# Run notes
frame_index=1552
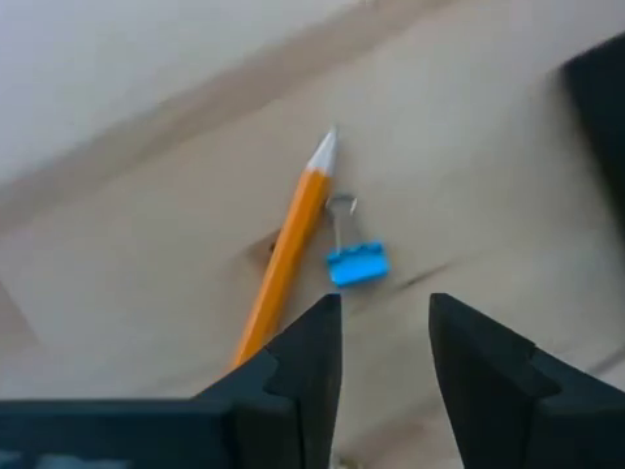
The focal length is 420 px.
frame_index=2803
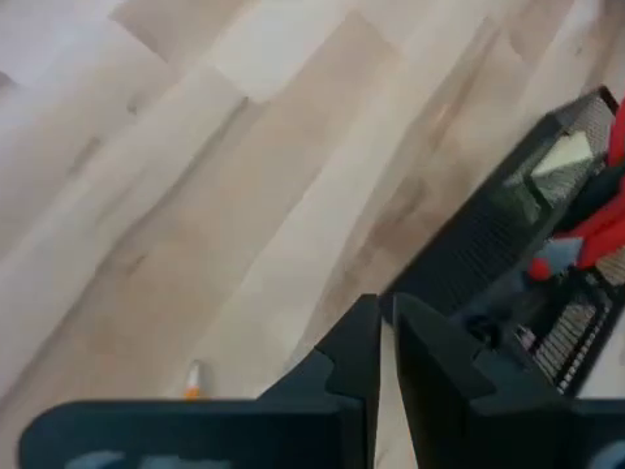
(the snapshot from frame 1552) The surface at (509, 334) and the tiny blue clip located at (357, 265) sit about five centimetres from each other.
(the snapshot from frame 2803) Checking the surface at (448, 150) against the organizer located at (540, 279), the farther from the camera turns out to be the surface at (448, 150).
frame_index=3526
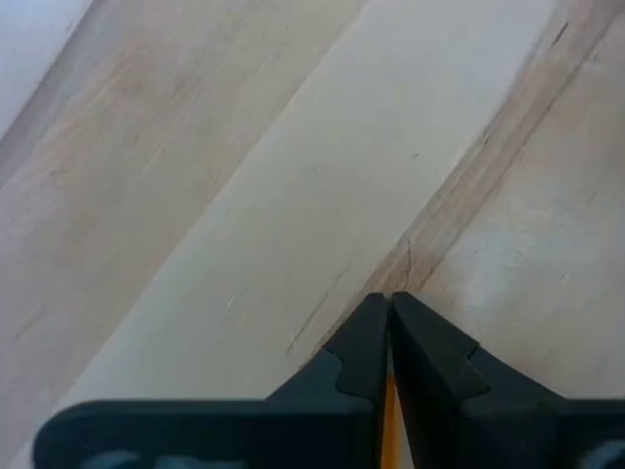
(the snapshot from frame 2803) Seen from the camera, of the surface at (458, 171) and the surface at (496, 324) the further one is the surface at (458, 171).
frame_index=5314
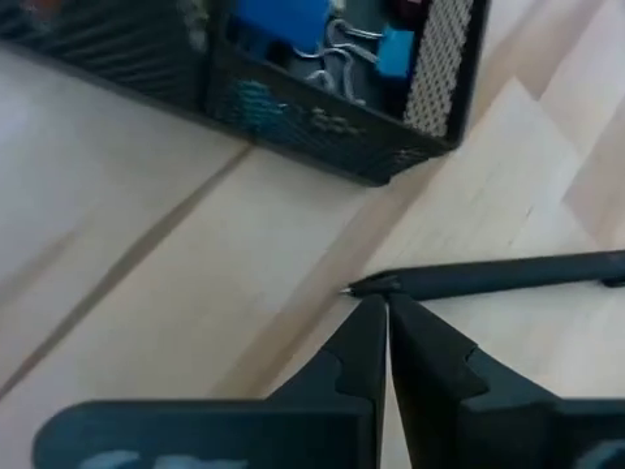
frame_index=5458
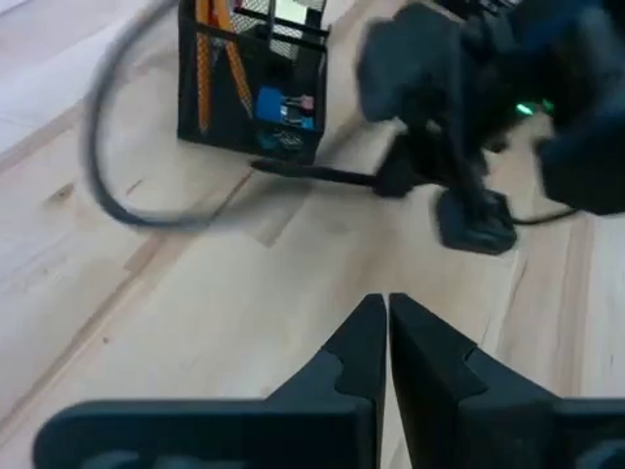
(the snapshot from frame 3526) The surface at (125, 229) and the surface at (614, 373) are fourteen centimetres apart.
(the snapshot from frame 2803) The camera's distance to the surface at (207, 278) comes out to twenty-two centimetres.
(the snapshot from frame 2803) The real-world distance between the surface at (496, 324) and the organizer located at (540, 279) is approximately three centimetres.
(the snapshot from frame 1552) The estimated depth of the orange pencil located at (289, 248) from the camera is twelve centimetres.
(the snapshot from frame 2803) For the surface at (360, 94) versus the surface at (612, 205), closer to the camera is the surface at (612, 205).
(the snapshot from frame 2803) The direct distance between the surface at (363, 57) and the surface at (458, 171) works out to ten centimetres.
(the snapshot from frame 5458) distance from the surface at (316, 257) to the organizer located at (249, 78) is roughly fifteen centimetres
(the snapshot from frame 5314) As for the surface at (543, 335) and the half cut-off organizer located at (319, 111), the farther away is the surface at (543, 335).
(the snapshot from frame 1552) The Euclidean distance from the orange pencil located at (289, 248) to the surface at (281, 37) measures six centimetres.
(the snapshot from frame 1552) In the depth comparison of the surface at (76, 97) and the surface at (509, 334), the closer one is the surface at (509, 334).
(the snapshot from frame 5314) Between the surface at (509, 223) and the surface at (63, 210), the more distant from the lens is the surface at (509, 223).
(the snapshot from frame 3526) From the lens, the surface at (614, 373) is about eleven centimetres away.
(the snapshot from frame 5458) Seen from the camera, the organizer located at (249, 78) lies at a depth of thirty-three centimetres.
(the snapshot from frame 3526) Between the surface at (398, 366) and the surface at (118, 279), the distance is nine centimetres.
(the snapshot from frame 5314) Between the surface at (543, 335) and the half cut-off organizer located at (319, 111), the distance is eleven centimetres.
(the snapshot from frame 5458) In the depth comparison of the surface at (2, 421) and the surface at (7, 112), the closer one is the surface at (2, 421).
